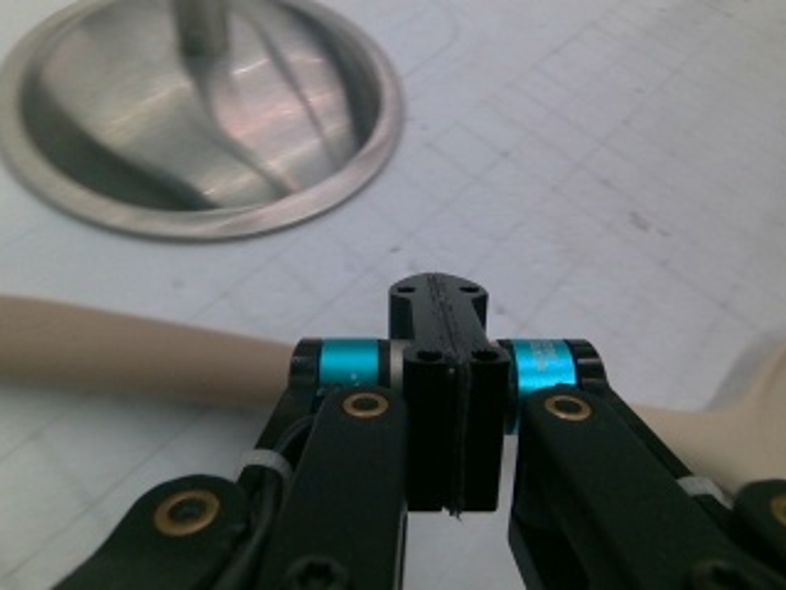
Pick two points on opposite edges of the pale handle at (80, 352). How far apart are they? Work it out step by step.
True span ≈ 2.0 cm
Edge pixels: (76, 386), (87, 308)
Apparent span = √((87 - 76)² + (386 - 308)²) = 79 px
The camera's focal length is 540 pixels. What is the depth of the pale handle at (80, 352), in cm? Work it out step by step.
Depth = focal length · true span / apparent span = 540 · 2.0 / 79 = 13.7 cm
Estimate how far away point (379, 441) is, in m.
0.059
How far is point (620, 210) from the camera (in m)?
0.201
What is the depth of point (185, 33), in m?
0.181
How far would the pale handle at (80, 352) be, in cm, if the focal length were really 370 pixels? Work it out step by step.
Depth = focal length · true span / apparent span = 370 · 2.0 / 79 = 9.4 cm
